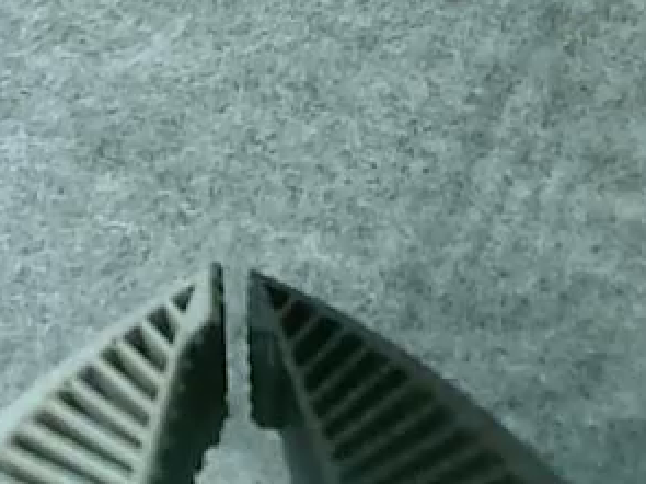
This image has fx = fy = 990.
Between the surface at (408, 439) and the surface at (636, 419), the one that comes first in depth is the surface at (408, 439).
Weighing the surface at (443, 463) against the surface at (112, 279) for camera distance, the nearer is the surface at (443, 463).
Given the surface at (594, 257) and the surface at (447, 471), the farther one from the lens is the surface at (594, 257).
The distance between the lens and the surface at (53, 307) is 18.6 centimeters.
